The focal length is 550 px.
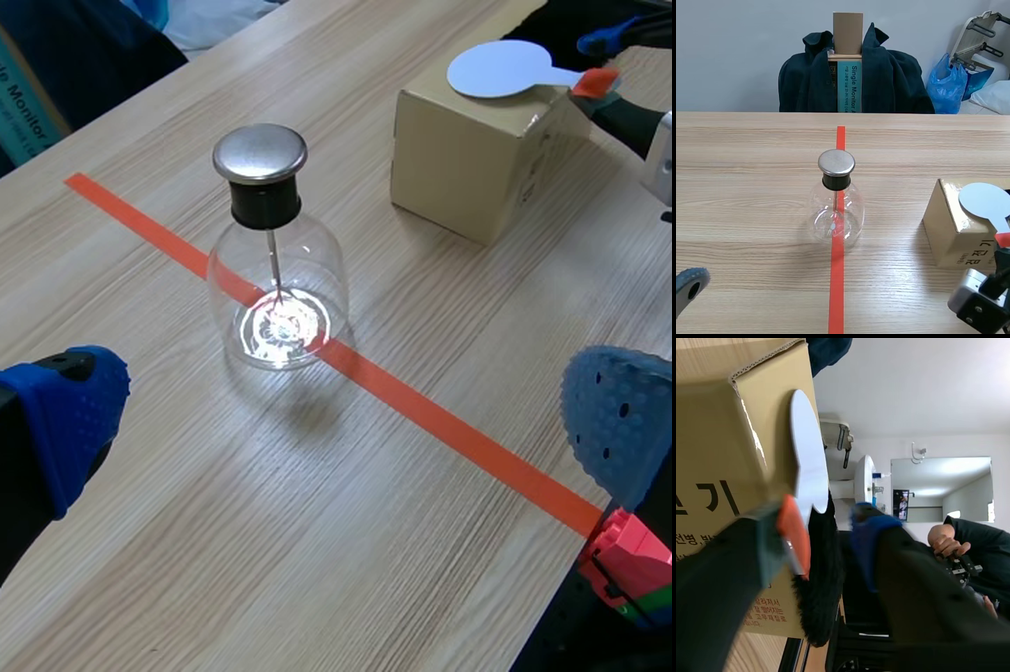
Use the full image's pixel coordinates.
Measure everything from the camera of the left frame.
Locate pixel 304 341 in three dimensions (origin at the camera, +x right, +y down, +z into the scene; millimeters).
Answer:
(-21, 4, 366)

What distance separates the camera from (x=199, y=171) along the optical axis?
20.46 inches

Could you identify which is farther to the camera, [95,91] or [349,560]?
[95,91]

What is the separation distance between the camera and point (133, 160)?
536 mm

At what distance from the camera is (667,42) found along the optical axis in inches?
12.48

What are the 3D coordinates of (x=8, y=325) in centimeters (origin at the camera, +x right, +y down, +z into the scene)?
(-26.1, -0.8, 42.3)

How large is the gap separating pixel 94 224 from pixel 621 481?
48.9cm

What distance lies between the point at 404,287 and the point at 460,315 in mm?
48

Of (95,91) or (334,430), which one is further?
(95,91)

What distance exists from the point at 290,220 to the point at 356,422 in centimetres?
13.7

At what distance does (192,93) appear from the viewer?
0.599 metres

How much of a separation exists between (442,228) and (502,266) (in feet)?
0.197

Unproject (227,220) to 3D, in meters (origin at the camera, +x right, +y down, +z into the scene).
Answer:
(-0.095, -0.101, 0.479)

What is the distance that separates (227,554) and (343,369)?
143 millimetres

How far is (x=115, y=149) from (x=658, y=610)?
575 millimetres

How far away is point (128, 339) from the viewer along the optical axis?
1.341ft

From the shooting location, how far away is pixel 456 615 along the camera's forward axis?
0.964 ft

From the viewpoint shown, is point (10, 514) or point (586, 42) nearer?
point (10, 514)

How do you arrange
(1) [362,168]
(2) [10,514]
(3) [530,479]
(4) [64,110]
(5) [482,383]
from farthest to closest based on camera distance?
(4) [64,110] > (1) [362,168] > (5) [482,383] > (3) [530,479] > (2) [10,514]

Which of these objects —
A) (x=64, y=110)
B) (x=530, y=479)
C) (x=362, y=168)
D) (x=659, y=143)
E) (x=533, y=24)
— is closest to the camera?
(x=659, y=143)

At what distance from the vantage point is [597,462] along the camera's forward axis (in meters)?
0.100

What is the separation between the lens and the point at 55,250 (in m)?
0.468

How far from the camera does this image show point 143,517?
329 mm
